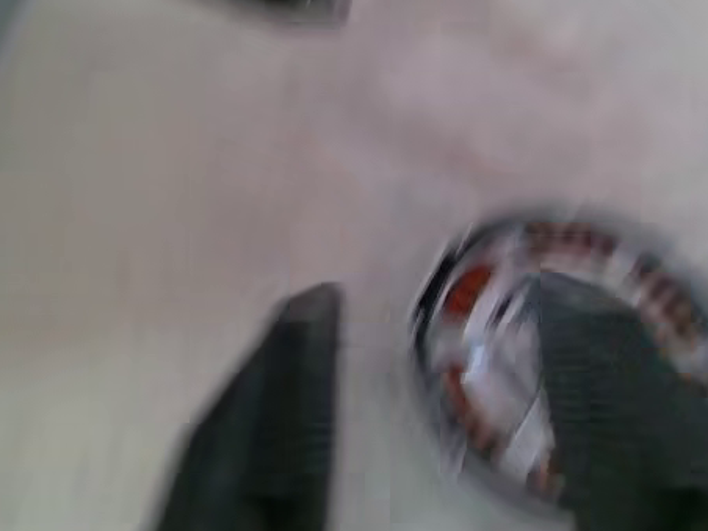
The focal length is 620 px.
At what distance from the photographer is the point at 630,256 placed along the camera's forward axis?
14.9 cm

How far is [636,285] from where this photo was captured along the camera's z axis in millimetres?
145

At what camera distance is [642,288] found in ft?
0.472

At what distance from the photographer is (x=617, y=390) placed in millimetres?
66

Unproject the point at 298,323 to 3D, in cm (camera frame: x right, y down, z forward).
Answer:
(-0.7, 0.8, 8.4)

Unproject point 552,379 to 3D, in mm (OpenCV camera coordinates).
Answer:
(26, 15, 81)

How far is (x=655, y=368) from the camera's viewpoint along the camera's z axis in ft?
0.226

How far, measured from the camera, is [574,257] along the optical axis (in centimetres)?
15.2

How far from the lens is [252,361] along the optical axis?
0.078 m

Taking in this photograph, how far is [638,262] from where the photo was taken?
0.483 feet

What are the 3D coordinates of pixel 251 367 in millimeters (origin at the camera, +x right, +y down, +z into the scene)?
(-13, 13, 77)

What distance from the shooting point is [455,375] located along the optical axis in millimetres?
139
